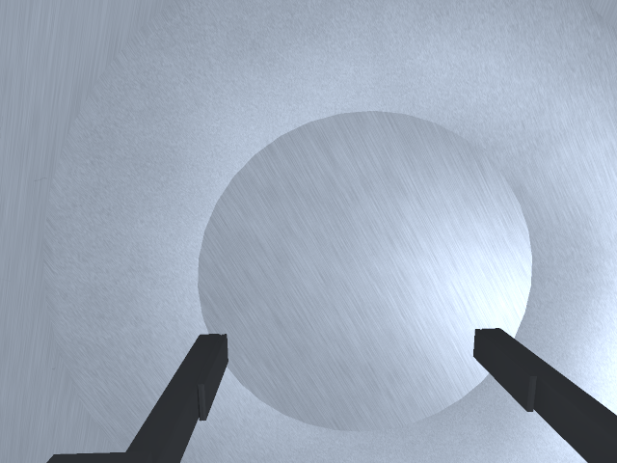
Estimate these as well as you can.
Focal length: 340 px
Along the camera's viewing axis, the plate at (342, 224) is 5.4 in out.
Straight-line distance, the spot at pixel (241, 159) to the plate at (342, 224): 1.8 in.
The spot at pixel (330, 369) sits 5.8 in from the camera.
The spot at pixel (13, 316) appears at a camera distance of 5.7 in.
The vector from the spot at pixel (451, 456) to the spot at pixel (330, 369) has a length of 2.6 in.
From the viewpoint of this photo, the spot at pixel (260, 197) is 5.3 in away.
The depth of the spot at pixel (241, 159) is 5.1 in.
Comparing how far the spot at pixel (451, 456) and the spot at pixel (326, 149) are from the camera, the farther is the spot at pixel (451, 456).
